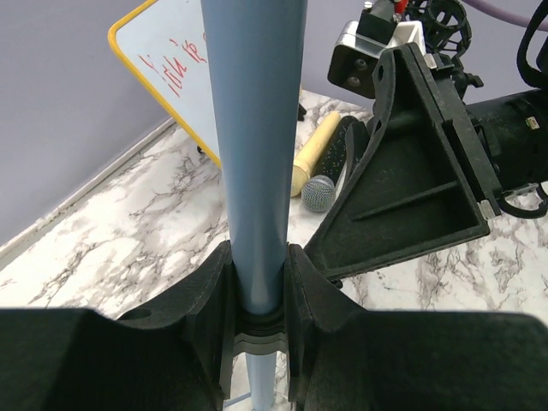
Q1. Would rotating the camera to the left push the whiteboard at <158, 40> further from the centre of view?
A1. No

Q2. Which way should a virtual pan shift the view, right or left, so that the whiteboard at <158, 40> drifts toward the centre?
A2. Left

